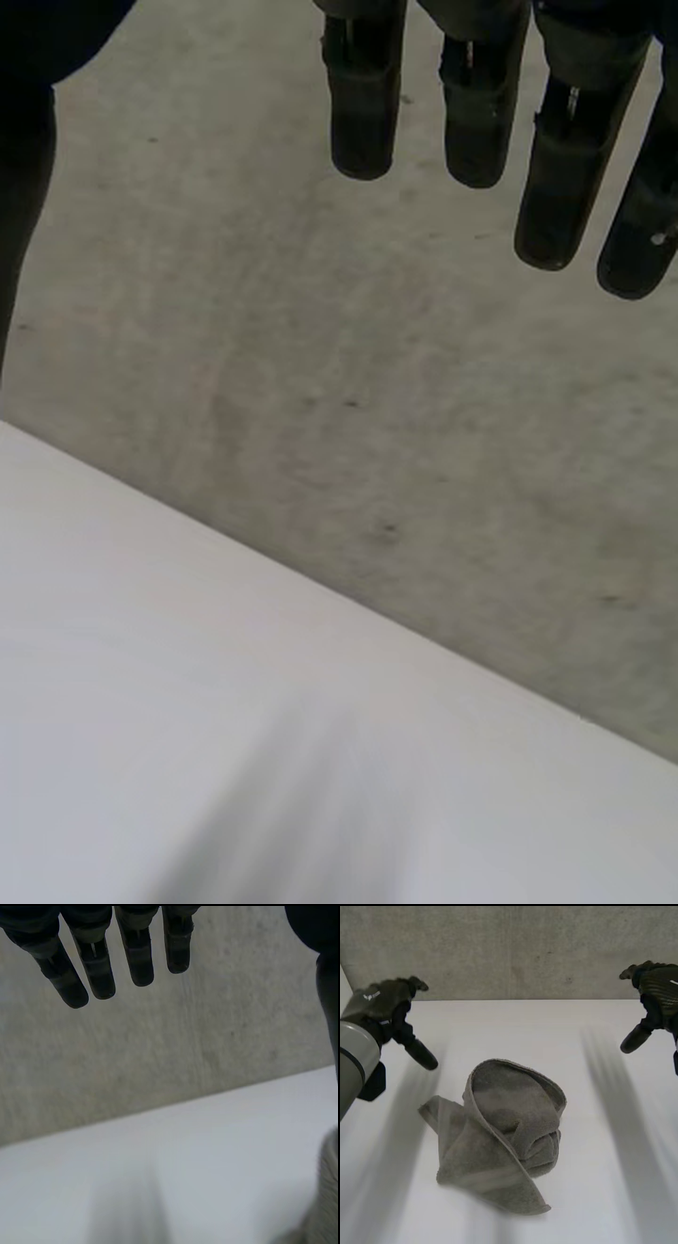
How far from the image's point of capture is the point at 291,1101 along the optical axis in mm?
608

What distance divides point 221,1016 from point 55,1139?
1.655 ft

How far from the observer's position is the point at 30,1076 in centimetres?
65.7

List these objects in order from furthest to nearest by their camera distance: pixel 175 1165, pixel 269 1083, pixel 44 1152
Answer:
pixel 269 1083
pixel 44 1152
pixel 175 1165

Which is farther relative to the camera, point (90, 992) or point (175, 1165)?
point (90, 992)

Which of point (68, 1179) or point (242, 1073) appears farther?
point (242, 1073)

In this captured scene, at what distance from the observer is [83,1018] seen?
0.645 meters

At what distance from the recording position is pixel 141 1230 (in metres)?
0.350

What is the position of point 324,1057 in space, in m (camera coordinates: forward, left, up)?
(0.778, -0.454, 0.051)

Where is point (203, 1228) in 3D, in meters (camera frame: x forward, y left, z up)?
(0.332, -0.042, -0.188)

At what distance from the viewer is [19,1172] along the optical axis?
0.547 metres

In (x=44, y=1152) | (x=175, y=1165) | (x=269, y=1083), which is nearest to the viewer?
(x=175, y=1165)

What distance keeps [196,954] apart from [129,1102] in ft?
1.295

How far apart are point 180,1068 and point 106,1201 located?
38.3cm

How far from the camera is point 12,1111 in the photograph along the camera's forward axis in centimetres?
66.9

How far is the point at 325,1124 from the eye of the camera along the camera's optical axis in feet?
1.639

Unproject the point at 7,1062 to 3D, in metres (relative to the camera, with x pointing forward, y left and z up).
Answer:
(0.641, 0.362, 0.028)

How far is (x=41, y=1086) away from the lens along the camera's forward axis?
26.22 inches

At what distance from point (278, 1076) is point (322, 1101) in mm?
195

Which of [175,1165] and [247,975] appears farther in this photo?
[247,975]

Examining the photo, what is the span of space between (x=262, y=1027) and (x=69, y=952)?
49.5 centimetres

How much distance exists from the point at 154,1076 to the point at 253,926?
439 mm

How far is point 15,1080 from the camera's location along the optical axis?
0.654 metres
